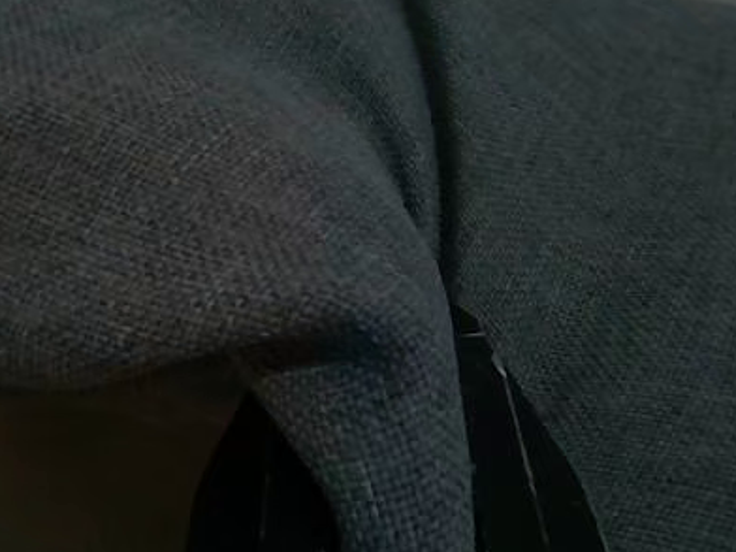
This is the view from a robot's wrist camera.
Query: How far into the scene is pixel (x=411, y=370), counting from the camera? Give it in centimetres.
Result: 6.8cm
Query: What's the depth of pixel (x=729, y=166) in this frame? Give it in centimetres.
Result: 12.4cm
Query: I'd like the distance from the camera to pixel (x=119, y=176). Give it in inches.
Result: 2.6in
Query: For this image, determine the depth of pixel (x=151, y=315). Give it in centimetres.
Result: 6.4cm
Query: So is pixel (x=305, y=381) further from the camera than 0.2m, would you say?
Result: no
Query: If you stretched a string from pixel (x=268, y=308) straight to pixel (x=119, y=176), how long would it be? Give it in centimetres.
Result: 1.8cm
